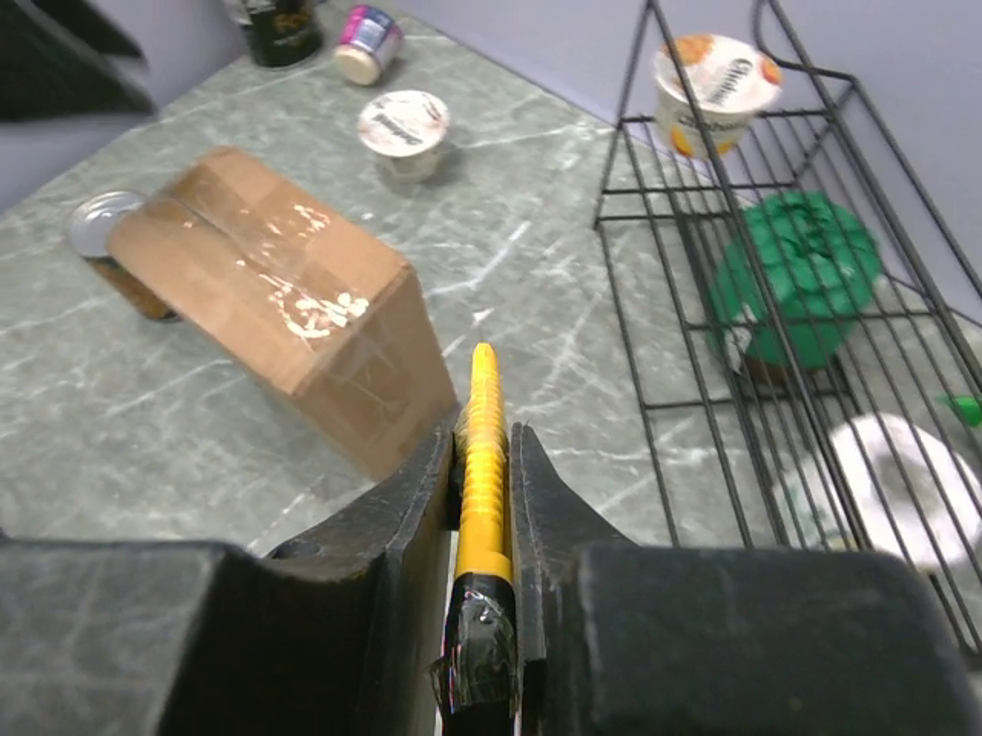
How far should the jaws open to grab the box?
0.10 m

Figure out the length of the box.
0.26 m

